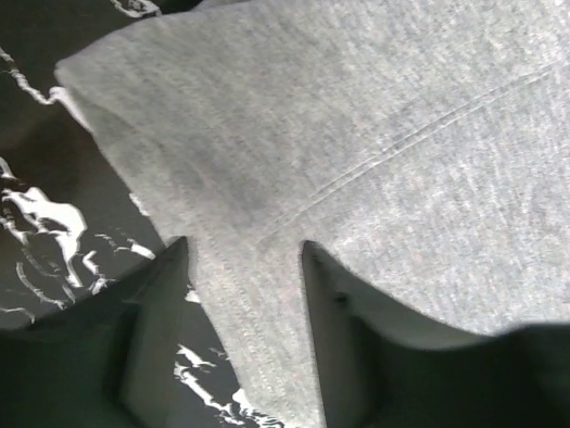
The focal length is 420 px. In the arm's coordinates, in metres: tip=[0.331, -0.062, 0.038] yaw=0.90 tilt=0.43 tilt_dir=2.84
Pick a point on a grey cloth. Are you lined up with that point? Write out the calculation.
Grey cloth: at (376, 98)
Spot straight below the gripper: (258, 212)
Gap right in the image ~ 0.039 m
Gap up in the image ~ 0.050 m
Image right, in the arm's axes = (cos(yaw), sin(yaw)) = (cos(0.90), sin(0.90)) = (0.622, 0.783)
Image up, in the arm's axes = (-sin(yaw), cos(yaw)) = (-0.783, 0.622)
Move = gap right * image right + gap up * image up = 0.039 * (0.622, 0.783) + 0.050 * (-0.783, 0.622) = (-0.015, 0.062) m
Goal = tip + move = (0.331, -0.062) + (-0.015, 0.062) = (0.316, 0.000) m
Length of the move = sqrt((-0.015)**2 + 0.062**2) = 0.064 m
Lined up (within 0.02 m)? 0.064 >= 0.02, so no
